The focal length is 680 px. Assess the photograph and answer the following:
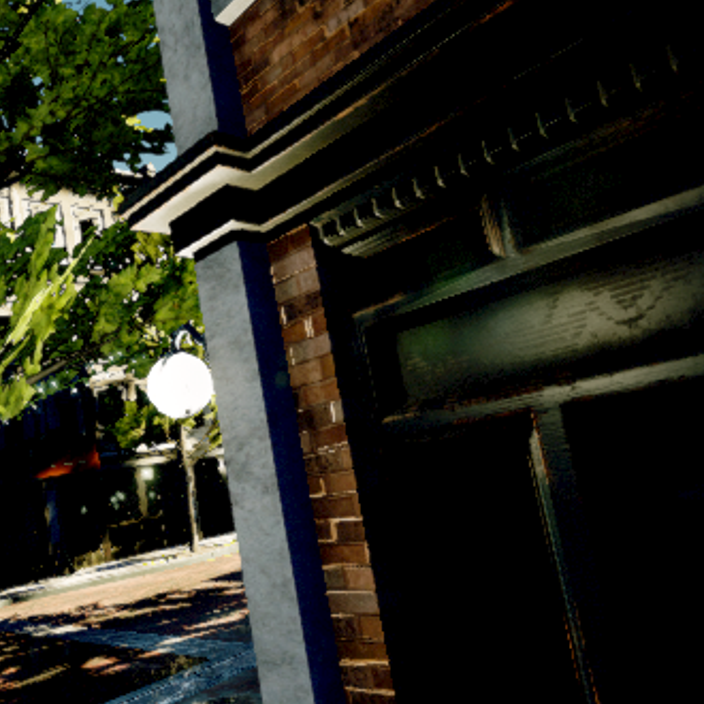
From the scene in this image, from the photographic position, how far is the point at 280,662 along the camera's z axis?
2586mm

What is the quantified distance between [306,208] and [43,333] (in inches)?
74.1

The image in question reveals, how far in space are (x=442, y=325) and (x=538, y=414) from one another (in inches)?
20.1

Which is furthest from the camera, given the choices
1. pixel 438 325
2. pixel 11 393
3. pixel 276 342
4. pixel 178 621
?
pixel 178 621

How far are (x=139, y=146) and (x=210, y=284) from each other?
3809 millimetres

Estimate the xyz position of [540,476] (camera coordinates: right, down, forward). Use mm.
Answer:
(603, 403, 2232)

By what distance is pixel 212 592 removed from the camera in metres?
14.0

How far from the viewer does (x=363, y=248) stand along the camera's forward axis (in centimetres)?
268

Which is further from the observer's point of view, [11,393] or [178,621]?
[178,621]

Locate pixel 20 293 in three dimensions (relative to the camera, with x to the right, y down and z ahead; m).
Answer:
(-1.99, -0.35, 3.99)

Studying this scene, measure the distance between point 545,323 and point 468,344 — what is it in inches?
11.7

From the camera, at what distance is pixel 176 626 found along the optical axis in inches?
442

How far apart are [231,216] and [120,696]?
6.67m

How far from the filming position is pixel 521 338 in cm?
230

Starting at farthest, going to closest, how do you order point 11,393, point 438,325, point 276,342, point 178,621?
point 178,621 → point 11,393 → point 276,342 → point 438,325

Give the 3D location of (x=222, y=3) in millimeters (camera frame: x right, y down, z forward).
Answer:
(-553, -1477, 2875)

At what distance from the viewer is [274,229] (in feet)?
9.20

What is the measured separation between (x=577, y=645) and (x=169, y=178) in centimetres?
220

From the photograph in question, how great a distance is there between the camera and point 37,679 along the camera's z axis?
923cm

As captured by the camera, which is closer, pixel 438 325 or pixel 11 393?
pixel 438 325

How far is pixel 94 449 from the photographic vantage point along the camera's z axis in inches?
744

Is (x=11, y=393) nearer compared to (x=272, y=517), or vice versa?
(x=272, y=517)

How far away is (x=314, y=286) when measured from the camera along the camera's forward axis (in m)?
2.65
